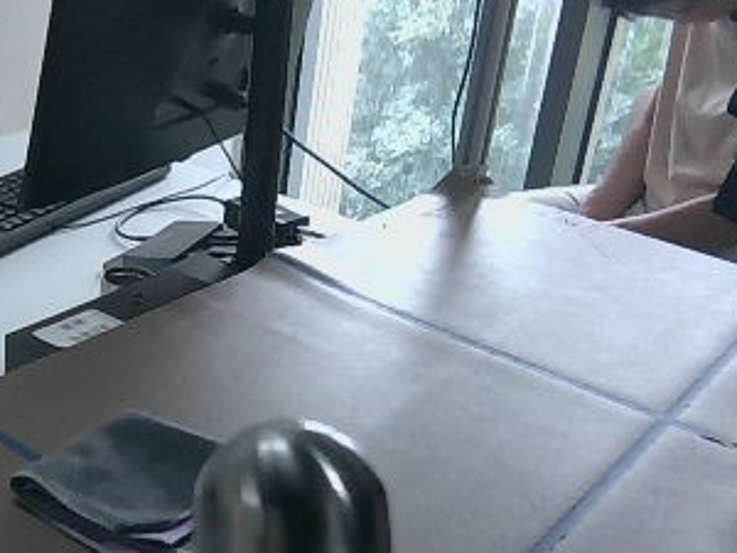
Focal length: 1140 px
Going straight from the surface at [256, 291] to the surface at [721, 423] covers 41.3 centimeters.
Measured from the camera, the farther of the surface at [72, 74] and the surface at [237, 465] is the surface at [72, 74].
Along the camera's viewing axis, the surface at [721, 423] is 95.0 centimeters out.
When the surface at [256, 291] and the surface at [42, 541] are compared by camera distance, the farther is the surface at [256, 291].
